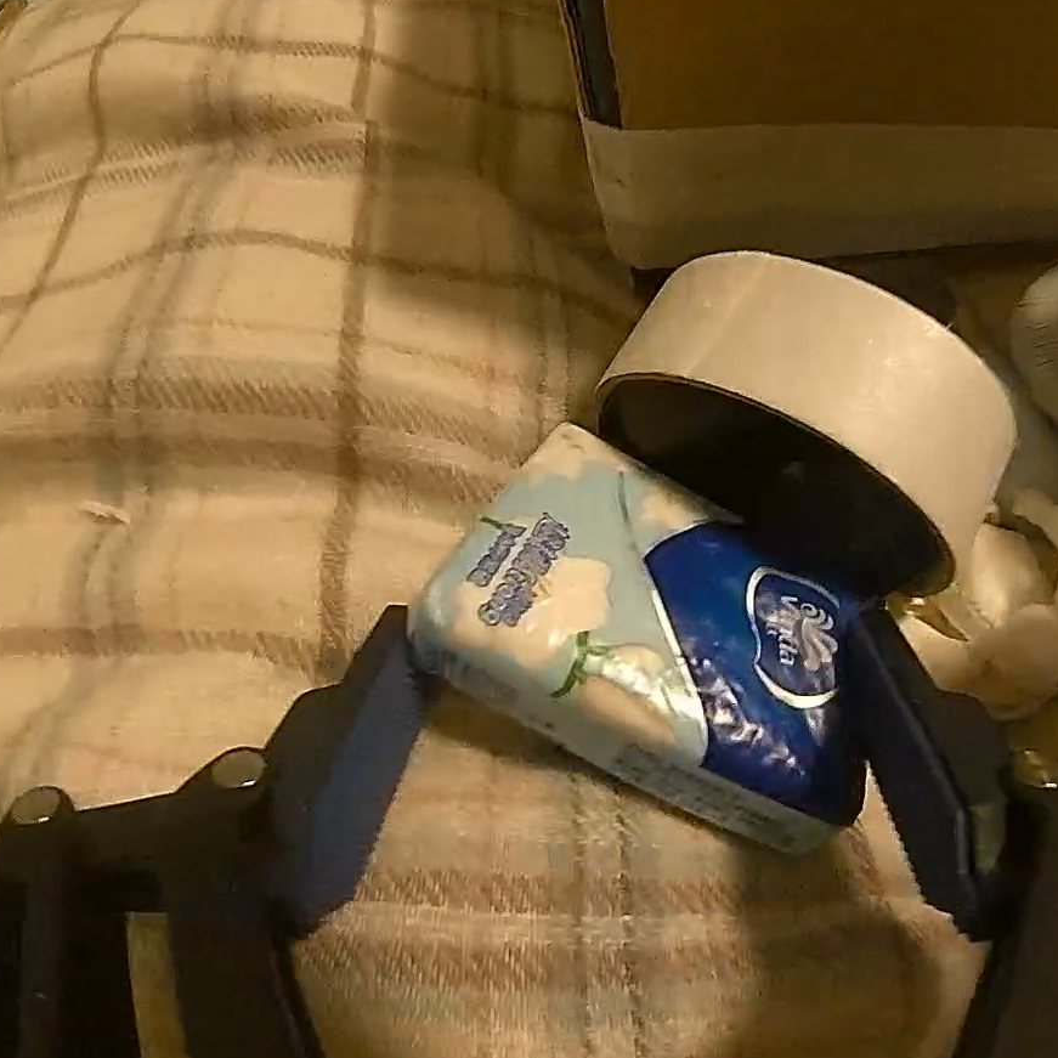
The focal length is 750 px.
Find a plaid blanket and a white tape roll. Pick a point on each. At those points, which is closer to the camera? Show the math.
Plaid blanket: pixel (249, 270), depth: about 14.8 cm
White tape roll: pixel (775, 385), depth: about 11.6 cm
Depths: 11.6 < 14.8
Closer: white tape roll
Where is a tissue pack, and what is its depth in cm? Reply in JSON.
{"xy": [600, 605], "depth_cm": 10.6}
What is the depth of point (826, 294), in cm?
12.2
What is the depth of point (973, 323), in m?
0.197
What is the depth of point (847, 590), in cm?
11.9
